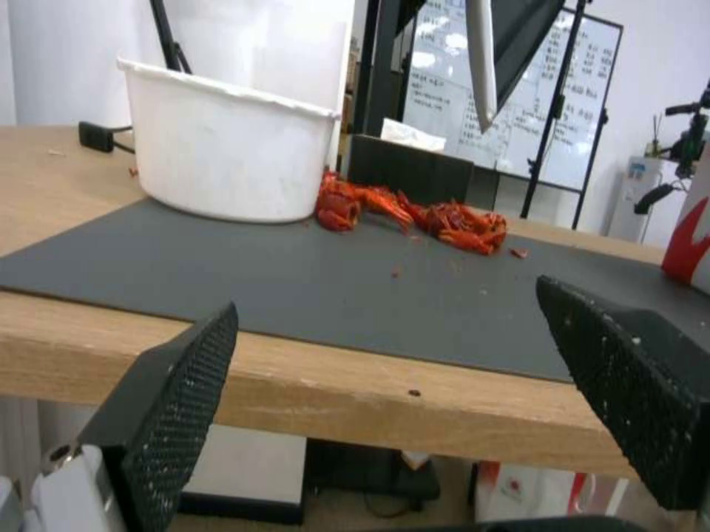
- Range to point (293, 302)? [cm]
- Around 22.6 cm.
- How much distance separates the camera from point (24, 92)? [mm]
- Around 718 mm.
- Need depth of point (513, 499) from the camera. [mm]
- Around 1006 mm.
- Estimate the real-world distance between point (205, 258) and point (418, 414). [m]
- Around 0.173 m.
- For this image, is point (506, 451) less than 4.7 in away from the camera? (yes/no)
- No.
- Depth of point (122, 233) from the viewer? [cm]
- Around 26.3 cm.
